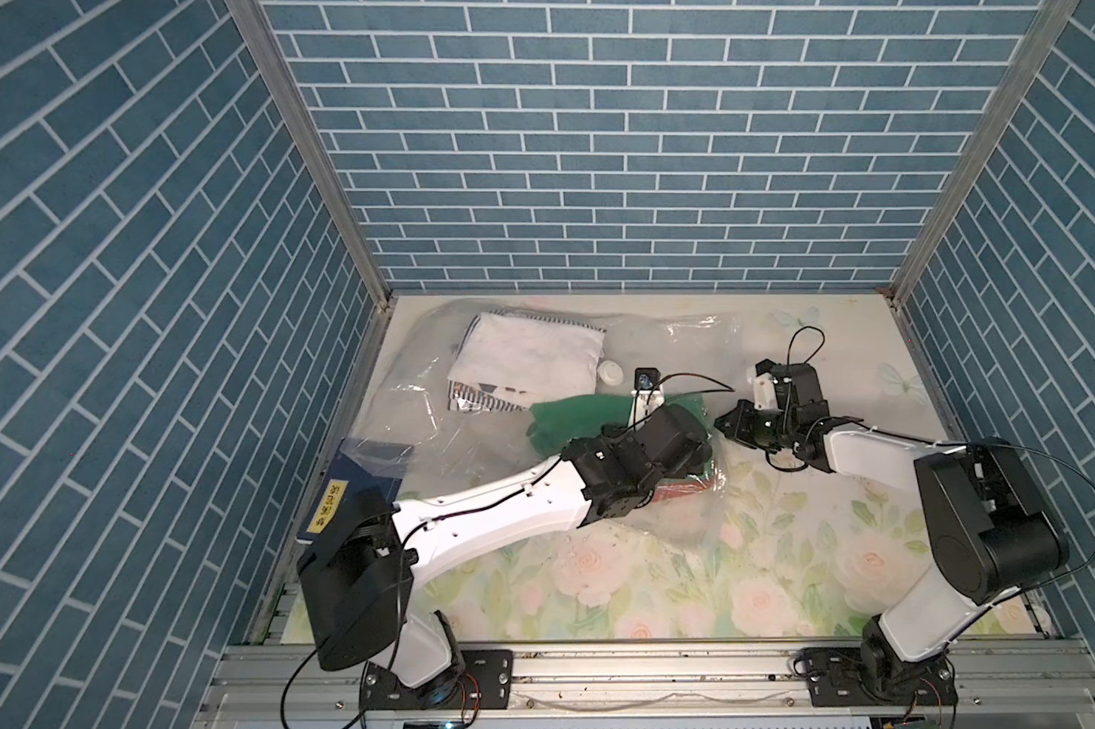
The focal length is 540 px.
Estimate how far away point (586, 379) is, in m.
1.007
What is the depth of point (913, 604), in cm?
60.1
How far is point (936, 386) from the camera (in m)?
1.143
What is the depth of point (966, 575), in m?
0.484
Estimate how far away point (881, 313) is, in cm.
121.7
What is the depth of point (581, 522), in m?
0.549
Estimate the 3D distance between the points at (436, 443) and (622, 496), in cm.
47.6
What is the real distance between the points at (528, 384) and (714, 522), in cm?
39.8
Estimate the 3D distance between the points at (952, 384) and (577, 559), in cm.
81.0
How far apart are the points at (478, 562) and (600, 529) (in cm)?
19.9
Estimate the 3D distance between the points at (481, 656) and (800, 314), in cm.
89.3
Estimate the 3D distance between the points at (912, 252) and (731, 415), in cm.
60.9
